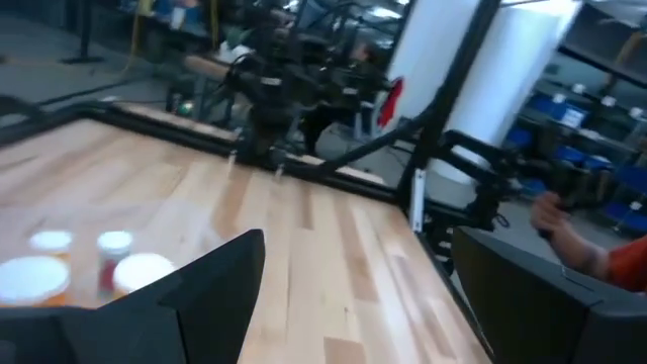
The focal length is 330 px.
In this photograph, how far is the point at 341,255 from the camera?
20.39 inches

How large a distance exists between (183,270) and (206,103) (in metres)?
2.107

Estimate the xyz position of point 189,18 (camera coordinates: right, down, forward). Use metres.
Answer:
(-1.244, -1.512, 2.947)

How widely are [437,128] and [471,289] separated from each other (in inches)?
28.62

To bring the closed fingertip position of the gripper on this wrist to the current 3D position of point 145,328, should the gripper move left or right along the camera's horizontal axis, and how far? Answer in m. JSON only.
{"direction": "left", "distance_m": 0.038}

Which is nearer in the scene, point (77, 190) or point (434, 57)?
point (77, 190)

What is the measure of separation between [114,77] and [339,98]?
11.028 feet

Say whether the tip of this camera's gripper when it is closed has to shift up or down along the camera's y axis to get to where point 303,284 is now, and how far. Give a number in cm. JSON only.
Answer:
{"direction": "down", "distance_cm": 11.0}

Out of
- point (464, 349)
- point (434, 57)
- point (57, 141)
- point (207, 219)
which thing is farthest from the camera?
point (434, 57)

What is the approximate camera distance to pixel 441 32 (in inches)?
143.72

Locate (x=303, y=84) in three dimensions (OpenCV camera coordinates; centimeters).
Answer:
(-4.0, -17.6, 57.0)

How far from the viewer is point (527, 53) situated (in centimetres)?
357.7

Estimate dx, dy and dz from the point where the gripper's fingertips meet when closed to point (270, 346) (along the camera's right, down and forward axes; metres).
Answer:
(-0.066, 0.142, 0.217)

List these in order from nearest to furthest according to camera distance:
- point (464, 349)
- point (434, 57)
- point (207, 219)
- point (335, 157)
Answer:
point (464, 349) → point (207, 219) → point (335, 157) → point (434, 57)

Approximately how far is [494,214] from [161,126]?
0.860 meters

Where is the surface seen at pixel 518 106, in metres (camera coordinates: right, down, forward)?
(2.250, -0.923, 3.815)

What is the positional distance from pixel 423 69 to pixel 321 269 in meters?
3.801

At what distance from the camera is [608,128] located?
13.454 ft

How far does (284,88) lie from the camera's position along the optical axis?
1.899 feet

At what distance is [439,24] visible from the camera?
3.632 m

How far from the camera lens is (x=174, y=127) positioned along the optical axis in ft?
2.351

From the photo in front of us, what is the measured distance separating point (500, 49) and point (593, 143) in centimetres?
186.6

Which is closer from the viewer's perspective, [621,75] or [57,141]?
[57,141]

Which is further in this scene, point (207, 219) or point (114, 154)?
point (114, 154)

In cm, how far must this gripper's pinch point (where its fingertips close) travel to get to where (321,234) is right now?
45.2

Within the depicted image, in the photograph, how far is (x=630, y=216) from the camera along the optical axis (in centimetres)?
414.5

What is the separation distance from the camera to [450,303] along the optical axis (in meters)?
0.497
